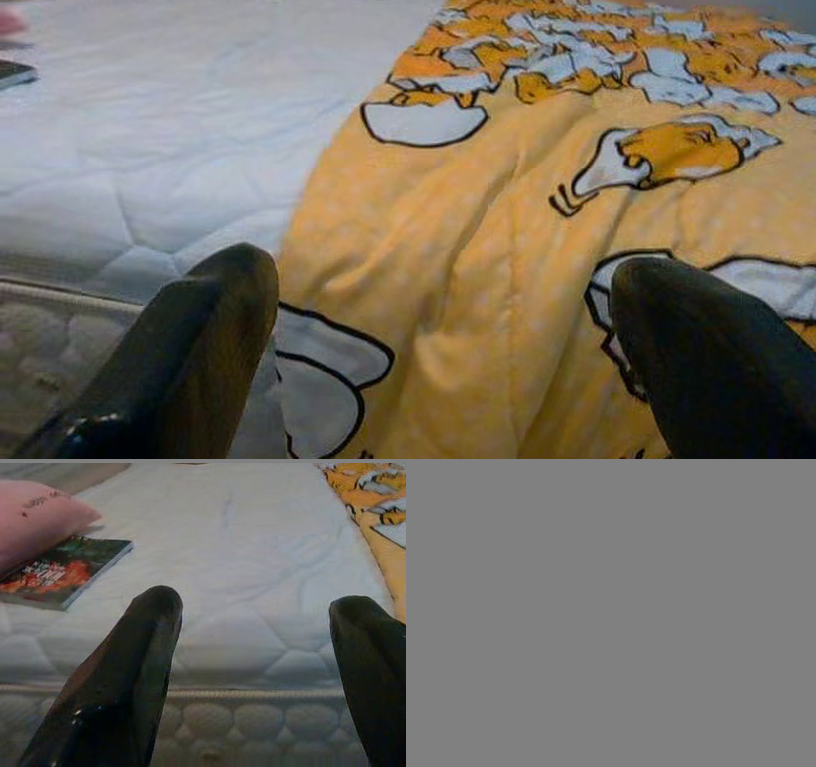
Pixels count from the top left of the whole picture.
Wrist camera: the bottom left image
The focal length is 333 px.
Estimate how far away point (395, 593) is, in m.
0.422
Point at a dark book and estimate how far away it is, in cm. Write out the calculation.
Position in the image: (60, 571)
Opposite edges: (16, 603), (125, 539)
Size in pixels = √((125 - 16)² + (603 - 539)²) = 126 px
Actual size ≈ 21.2 cm
Depth = focal length × actual size / size in pixels = 333 × 21.2 / 126 = 56.0 cm
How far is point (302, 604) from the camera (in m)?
0.437
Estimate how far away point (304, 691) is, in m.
0.403
